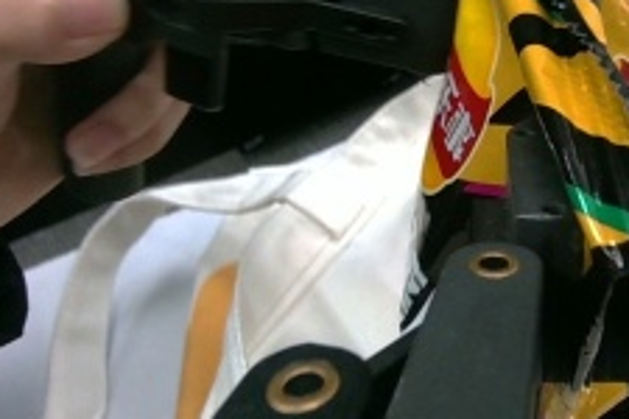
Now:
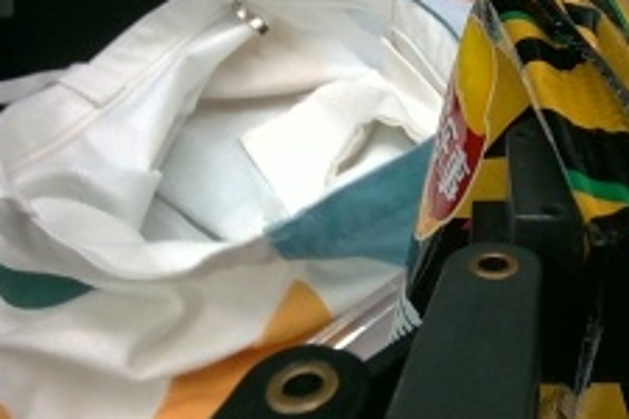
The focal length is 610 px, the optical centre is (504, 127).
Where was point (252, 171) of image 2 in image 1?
hidden
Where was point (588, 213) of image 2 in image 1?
moved
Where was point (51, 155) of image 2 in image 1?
[282, 323]
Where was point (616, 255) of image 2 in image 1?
on the gripper
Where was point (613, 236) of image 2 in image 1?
on the gripper
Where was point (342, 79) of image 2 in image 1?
out of view
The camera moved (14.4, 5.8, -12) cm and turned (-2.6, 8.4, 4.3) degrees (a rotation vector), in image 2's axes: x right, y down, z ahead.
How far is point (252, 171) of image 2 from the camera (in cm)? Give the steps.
Match in image 1: hidden, so can't triangulate
Depth ≈ 40.2 cm
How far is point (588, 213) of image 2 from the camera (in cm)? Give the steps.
Match in image 1: it moved, so can't triangulate
Depth ≈ 8.1 cm
